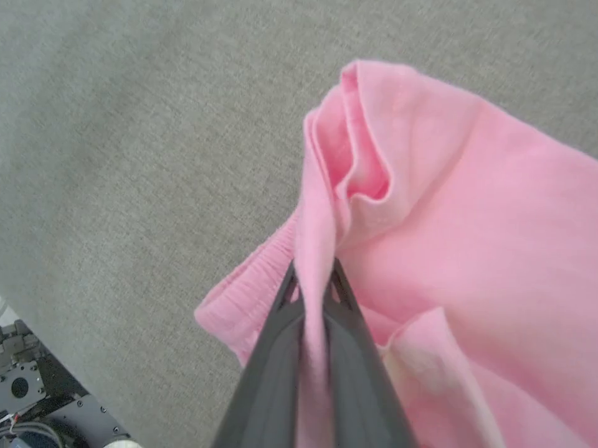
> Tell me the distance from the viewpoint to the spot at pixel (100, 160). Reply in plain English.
The camera is separated from the spot at pixel (100, 160) by 0.175 meters.
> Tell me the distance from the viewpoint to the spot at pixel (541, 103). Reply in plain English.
The camera sees the spot at pixel (541, 103) at a depth of 0.140 meters.
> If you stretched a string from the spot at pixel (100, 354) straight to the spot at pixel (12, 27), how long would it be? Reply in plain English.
The distance from the spot at pixel (100, 354) to the spot at pixel (12, 27) is 0.228 meters.
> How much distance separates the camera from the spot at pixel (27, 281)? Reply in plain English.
From the lens, the spot at pixel (27, 281) is about 0.180 meters away.
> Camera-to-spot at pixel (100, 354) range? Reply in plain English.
Measured from the camera, the spot at pixel (100, 354) is 0.164 meters away.
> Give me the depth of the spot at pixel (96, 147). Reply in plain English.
The estimated depth of the spot at pixel (96, 147) from the camera is 0.177 meters.
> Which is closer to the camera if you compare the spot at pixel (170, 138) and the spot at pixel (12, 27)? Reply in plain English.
Between the spot at pixel (12, 27) and the spot at pixel (170, 138), the nearer to the camera turns out to be the spot at pixel (170, 138).
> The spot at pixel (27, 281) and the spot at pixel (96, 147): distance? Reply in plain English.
From the spot at pixel (27, 281) to the spot at pixel (96, 147) it is 0.088 meters.
